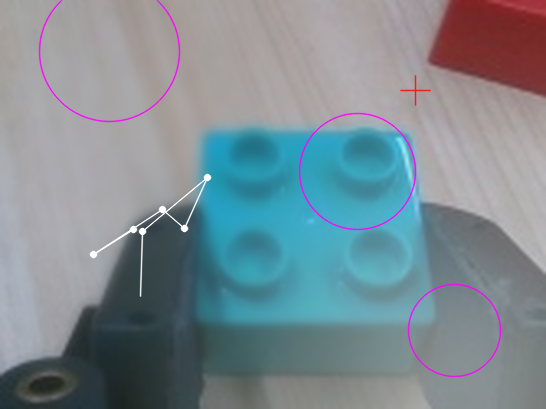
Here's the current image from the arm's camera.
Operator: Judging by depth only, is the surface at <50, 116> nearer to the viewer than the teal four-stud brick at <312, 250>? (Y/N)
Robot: N
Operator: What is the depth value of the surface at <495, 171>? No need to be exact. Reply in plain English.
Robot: Maybe 5 inches.
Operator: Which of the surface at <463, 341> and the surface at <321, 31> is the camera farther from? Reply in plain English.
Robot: That's the surface at <321, 31>.
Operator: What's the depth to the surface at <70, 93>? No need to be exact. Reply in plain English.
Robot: About 5 inches.
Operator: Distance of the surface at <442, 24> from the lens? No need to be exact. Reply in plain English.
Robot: The surface at <442, 24> sits about 5 inches away.
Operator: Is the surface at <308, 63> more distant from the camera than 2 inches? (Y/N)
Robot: Y
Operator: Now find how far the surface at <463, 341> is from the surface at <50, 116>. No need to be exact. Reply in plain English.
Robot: Best guess: 3 inches.
